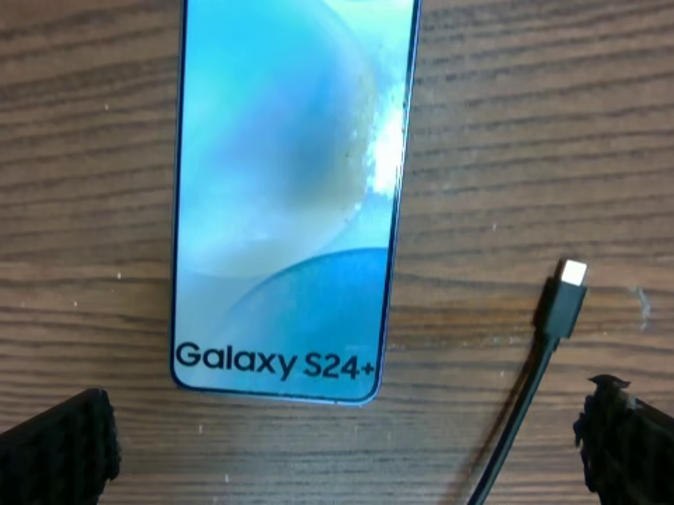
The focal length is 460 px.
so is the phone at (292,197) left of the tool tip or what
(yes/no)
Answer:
yes
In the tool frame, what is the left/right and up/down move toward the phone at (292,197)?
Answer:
You'd move 1 centimeter to the left and 2 centimeters up.
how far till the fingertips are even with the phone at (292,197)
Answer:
The phone at (292,197) is 7 centimeters ahead.
